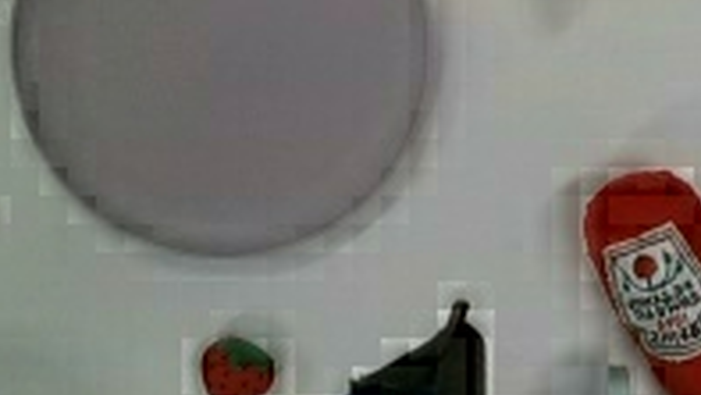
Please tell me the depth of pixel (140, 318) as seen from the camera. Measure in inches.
26.0 in

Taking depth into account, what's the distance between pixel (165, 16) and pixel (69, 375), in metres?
0.213 m

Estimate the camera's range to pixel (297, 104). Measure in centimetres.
62.9 cm

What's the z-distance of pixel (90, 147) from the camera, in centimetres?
63.5 cm

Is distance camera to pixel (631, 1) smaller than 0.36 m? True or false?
false

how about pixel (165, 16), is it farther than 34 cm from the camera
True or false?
true

